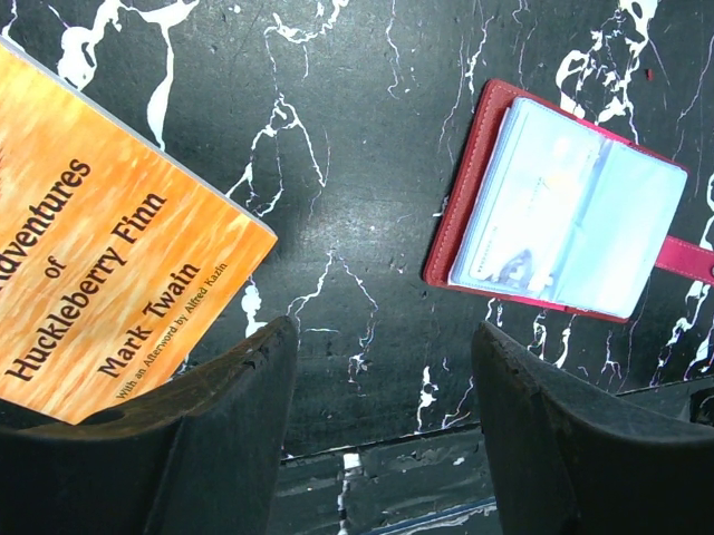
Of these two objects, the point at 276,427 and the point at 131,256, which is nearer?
the point at 276,427

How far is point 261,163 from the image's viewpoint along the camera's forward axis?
203 millimetres

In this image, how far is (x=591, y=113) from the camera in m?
0.250

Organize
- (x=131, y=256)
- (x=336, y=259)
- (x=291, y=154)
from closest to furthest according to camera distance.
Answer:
(x=131, y=256), (x=291, y=154), (x=336, y=259)

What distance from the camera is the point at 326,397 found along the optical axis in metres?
0.250

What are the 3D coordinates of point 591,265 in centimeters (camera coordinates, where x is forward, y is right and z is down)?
(26.9, 13.6, -0.1)

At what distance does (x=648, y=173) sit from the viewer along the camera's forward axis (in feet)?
0.859

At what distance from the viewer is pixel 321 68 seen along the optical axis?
7.84 inches

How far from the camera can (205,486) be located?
7.8cm

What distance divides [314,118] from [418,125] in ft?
0.161

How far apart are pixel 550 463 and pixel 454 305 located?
0.187m

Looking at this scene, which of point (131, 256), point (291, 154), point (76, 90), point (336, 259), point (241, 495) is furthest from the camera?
point (336, 259)

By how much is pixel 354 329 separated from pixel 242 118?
0.111 m

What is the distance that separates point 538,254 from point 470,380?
0.084 m

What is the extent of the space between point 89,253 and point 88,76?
62 mm

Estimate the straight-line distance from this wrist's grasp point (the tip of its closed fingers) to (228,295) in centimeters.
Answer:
7.3

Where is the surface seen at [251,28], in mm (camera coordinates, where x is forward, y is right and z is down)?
(186, -40, -91)

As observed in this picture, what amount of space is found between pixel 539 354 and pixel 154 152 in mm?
240

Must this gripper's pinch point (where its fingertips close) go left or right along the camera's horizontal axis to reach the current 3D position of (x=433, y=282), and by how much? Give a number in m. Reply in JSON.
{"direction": "right", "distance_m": 0.032}

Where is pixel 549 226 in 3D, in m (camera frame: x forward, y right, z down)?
(0.249, 0.102, -0.022)

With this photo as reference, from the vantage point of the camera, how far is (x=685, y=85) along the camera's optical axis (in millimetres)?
266

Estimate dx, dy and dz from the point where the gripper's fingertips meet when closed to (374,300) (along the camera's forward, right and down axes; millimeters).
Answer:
(93, 1, -3)

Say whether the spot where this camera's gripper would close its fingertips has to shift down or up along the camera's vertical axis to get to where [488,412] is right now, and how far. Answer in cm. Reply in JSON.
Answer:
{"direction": "down", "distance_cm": 1.8}

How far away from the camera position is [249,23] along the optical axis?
186mm

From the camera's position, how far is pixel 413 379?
10.45 inches

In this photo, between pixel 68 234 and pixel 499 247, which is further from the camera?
pixel 499 247
